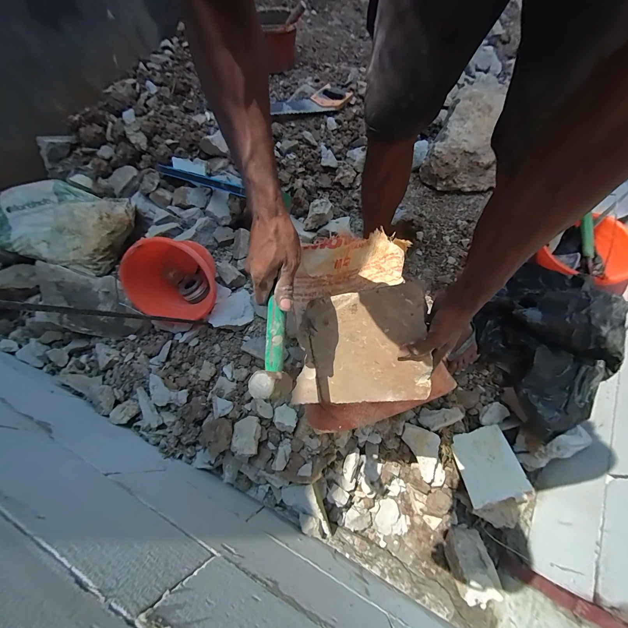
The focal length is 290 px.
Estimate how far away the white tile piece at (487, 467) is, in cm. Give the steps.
Edges: (476, 429), (503, 501)
Physical size ≈ 19.4 cm
Size in pixels = sqrt((503 - 476)^2 + (501 - 429)^2) = 77 px
Distance from the camera = focal length * physical size / size in pixels = 290 * 19.4 / 77 = 73.1 cm
